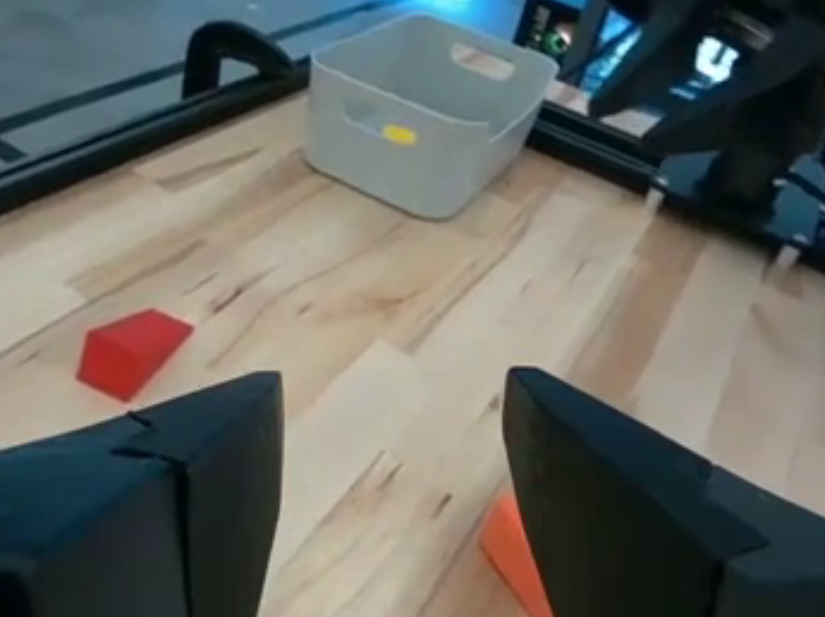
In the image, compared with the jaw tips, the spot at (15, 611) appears lower.
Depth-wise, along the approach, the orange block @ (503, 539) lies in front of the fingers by 0.167 m.
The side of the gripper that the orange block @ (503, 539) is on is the right.
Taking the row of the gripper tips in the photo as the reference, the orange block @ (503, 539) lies below it.
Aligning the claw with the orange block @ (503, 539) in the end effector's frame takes 0.064 m right and 0.159 m down.
